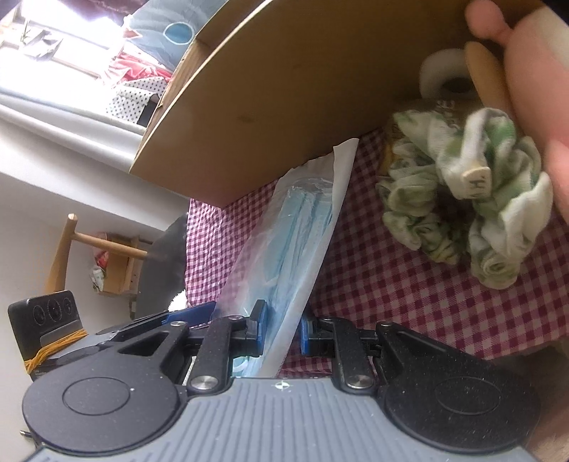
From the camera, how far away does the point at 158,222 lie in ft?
3.734

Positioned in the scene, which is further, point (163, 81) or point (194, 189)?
point (163, 81)

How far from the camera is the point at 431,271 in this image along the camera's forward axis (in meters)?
0.133

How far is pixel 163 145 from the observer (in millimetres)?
182

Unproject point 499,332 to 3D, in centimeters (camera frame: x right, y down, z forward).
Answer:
(10.8, 4.4, 9.5)

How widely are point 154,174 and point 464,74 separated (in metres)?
0.243

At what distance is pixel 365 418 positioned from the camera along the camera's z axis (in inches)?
1.80

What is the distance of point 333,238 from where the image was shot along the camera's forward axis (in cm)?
18.6

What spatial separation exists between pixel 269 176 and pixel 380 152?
0.328 feet

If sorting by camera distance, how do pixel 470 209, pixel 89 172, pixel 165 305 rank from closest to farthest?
pixel 470 209, pixel 165 305, pixel 89 172

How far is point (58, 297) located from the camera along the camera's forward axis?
7.26 inches

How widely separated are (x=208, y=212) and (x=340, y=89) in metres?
0.223

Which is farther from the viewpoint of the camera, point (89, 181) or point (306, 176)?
point (89, 181)

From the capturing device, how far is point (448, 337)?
0.380ft

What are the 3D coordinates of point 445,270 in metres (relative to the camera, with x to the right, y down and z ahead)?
(0.090, 0.015, 0.127)

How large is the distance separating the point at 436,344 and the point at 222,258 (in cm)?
22.5

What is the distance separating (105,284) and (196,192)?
3.673 feet

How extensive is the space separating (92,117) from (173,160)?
3.672 ft

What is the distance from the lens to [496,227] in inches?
3.01

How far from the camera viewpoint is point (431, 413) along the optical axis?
0.043 metres

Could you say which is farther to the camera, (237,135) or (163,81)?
(163,81)

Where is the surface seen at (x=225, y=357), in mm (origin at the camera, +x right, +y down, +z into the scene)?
(-16, 32, 69)

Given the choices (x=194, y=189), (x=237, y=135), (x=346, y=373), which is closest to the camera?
(x=346, y=373)
